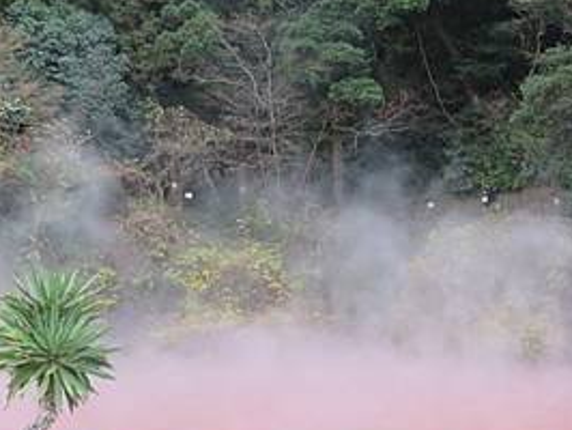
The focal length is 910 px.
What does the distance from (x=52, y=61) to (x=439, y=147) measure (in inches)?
368

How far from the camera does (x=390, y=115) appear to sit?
69.3ft

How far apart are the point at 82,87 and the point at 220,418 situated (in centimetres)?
963

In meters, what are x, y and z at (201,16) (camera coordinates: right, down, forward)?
(-1.87, -4.43, 20.33)

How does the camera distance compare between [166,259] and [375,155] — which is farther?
[375,155]

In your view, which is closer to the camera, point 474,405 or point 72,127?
point 474,405

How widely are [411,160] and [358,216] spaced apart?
3056 mm

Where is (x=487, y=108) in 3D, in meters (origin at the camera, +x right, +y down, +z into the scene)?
(5.03, -2.66, 22.29)

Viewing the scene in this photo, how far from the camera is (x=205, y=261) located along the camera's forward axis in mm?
16519

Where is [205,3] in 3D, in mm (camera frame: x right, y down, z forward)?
(-1932, -5138, 22141)

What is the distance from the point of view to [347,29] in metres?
19.7

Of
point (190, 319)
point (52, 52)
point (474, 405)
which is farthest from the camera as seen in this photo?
point (52, 52)

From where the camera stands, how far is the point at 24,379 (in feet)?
15.3

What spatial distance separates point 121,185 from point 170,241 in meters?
1.63

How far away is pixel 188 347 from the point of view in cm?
1537

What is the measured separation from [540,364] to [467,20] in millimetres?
11416

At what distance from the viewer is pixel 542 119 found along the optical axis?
18491 millimetres

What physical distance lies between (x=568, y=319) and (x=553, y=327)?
0.54 metres

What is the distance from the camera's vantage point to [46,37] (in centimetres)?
1930

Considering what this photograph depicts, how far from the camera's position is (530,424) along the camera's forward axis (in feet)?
34.0

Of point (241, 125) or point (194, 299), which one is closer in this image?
point (194, 299)

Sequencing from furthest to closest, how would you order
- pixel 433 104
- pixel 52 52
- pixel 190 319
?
pixel 433 104 > pixel 52 52 > pixel 190 319

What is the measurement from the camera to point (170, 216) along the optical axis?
59.0 ft
